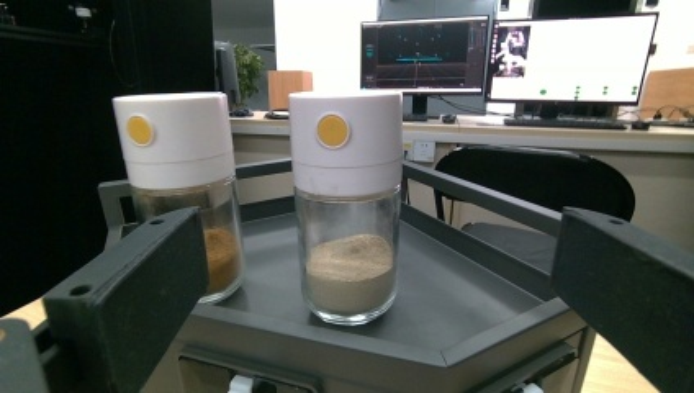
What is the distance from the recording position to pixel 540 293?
0.815ft

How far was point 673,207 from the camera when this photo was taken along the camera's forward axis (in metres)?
1.33

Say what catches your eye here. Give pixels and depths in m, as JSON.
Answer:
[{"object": "brown-spice jar", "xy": [182, 192], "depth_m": 0.207}, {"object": "pale-powder jar", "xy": [347, 205], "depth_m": 0.193}]

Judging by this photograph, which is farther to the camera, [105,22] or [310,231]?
[105,22]

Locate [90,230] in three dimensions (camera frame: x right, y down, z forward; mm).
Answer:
(-1047, 138, 1450)

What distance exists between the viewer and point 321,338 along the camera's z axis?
16.1cm

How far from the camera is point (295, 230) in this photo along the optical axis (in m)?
0.36

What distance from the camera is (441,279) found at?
0.905ft

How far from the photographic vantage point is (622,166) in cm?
136.0

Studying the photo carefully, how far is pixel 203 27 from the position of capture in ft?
4.46

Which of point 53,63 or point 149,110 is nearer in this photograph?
point 149,110

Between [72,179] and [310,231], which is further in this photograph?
[72,179]

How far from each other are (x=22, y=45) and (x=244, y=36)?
135.18 inches

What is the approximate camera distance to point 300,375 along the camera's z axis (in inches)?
6.64

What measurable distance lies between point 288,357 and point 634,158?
5.361 ft

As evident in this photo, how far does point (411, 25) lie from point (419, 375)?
6.015 ft

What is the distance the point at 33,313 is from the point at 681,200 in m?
1.86

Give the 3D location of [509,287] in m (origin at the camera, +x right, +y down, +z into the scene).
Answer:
(0.122, 0.068, 0.265)
